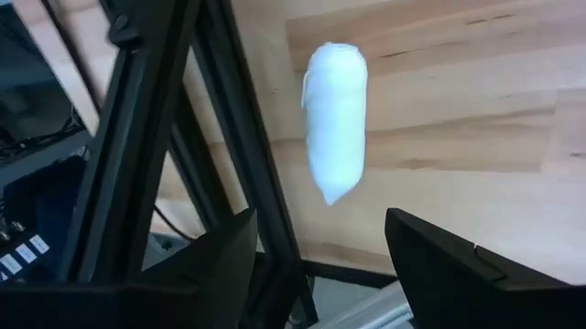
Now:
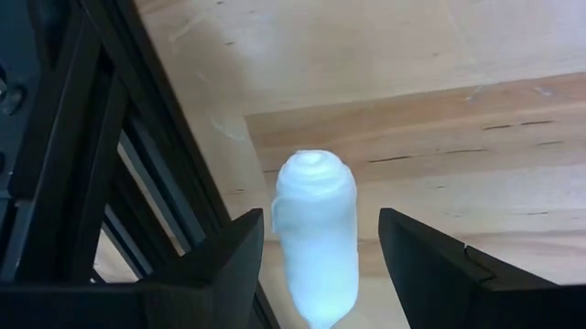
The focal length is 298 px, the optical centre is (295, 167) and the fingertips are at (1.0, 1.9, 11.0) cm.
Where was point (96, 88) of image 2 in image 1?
out of view
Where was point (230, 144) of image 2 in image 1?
[270, 47]
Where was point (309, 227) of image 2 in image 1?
[330, 96]
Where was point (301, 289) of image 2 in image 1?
[319, 154]
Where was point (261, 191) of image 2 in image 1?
[290, 90]
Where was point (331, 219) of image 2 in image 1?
[347, 89]
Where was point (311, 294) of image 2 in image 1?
[328, 160]
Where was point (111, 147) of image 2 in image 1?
[185, 45]
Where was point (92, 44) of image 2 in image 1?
out of view
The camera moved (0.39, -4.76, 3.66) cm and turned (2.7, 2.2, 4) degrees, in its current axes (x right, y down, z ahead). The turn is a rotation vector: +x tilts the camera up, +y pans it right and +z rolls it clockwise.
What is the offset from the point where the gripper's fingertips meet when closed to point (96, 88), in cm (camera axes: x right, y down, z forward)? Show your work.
Same point in image 1: out of view, so can't triangulate
Depth by eye ~ 9.7 cm
Right of the camera = (x - centre x) * depth / focal length = (96 - 295) * 9.7 / 298 = -6.5 cm
Down from the camera = (y - centre y) * depth / focal length = (88 - 167) * 9.7 / 298 = -2.6 cm
Offset = (right, down, depth) - fingertips = (-6.5, -2.6, 9.7) - (1.0, 1.9, 11.0) = (-7.5, -4.5, -1.3) cm
Between the fingers? no
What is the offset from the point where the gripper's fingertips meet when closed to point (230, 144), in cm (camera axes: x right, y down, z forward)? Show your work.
Same point in image 1: (270, 47)
Lens distortion: small
With the camera's turn undone = (270, 47) rotated by (-2.7, -2.2, -4) degrees = (251, 65)
Disparity in y = 65 - 144 = -79 px
Pixels from centre = 65 - 167 = -102 px
Depth = (focal length * move down - pixels from centre * move ahead) / disparity = (298 * (-4.76) - (-102) * 3.66) / (-79) = (-1418.48 - (-373.32)) / (-79) = -1045.16 / (-79) = 13.2 cm
Right of the camera = (x - centre x) * depth / focal length = (230 - 295) * 13.2 / 298 = -2.9 cm
Down from the camera = (y - centre y) * depth / focal length = (144 - 167) * 13.2 / 298 = -1.0 cm
Offset = (right, down, depth) - fingertips = (-2.9, -1.0, 13.2) - (1.0, 1.9, 11.0) = (-3.9, -2.9, 2.2) cm
Between the fingers? no
